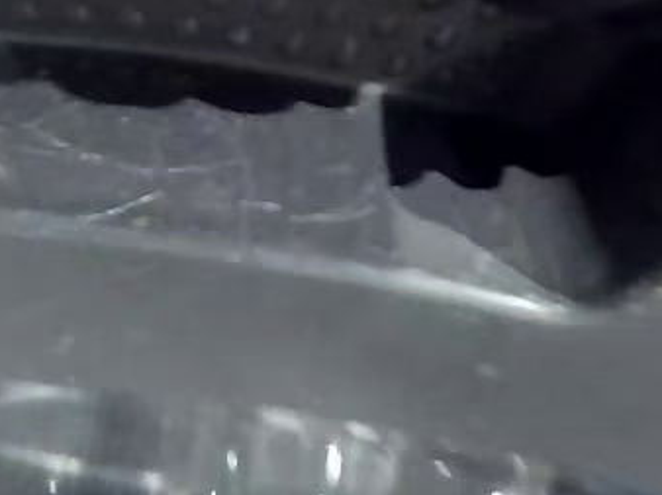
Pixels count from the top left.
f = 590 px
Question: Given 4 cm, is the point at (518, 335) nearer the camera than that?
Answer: No.

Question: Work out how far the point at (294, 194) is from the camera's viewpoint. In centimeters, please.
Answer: 6.0 cm.

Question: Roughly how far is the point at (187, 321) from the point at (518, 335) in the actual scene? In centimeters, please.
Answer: approx 3.4 cm

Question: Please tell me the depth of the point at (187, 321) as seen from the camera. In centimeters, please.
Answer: About 6.2 cm from the camera.

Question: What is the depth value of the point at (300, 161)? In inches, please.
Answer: 2.3 in or so.

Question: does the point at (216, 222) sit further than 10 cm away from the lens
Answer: No.

